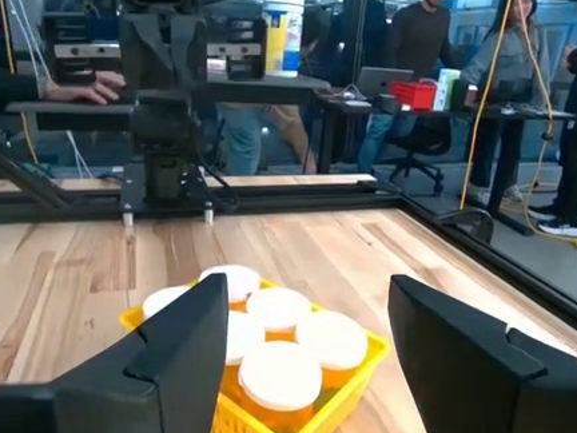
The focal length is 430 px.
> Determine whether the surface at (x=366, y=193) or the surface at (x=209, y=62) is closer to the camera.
Closer: the surface at (x=209, y=62)
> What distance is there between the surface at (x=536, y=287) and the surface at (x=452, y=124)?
96.6 inches
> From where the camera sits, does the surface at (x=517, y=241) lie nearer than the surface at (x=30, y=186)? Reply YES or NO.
NO
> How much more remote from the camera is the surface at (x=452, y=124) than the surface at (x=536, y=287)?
That's about 88.5 inches.
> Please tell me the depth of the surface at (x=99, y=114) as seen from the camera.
It's 40.7 inches away.
